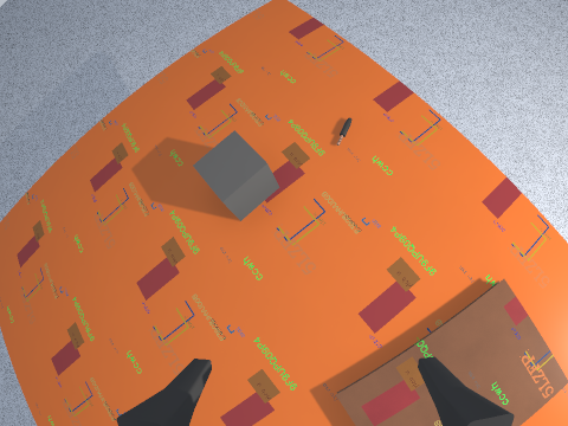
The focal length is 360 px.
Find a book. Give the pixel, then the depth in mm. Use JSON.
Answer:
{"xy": [476, 355], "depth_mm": 288}

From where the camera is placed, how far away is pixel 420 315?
32.8 centimetres

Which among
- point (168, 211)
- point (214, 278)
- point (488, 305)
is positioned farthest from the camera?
point (168, 211)

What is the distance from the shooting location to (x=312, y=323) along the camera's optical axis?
34.7 centimetres

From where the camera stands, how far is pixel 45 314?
0.42 m

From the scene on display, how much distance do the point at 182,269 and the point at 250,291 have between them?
8.6 cm

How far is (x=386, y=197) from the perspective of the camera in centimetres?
37.7

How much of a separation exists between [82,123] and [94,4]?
3.646 ft

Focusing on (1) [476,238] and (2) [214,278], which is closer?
(1) [476,238]

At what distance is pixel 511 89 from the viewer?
1.09 meters

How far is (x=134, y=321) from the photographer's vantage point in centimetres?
38.6

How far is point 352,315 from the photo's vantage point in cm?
34.2

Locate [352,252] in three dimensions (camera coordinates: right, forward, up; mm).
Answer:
(70, 364, -41)

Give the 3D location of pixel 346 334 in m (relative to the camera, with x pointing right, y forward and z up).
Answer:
(0.060, 0.337, -0.120)

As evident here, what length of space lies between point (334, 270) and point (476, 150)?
0.22 meters

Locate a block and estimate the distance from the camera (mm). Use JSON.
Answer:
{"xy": [237, 175], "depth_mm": 354}

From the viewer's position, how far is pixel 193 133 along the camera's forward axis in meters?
0.46

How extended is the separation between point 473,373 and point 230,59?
507mm

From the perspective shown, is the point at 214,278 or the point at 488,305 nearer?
the point at 488,305

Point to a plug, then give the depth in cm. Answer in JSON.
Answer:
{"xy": [344, 130], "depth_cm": 40.7}
